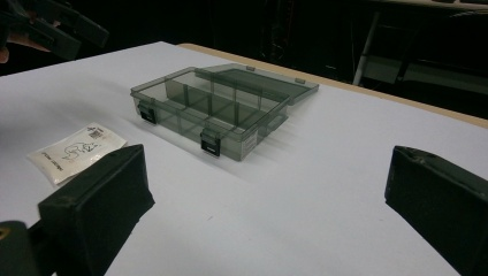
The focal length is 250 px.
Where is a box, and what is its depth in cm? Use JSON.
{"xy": [219, 102], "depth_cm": 35.6}
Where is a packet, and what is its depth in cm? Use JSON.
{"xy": [78, 146], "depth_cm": 31.2}
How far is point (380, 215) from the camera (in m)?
0.240
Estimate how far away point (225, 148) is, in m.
0.298
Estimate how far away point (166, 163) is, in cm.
29.2
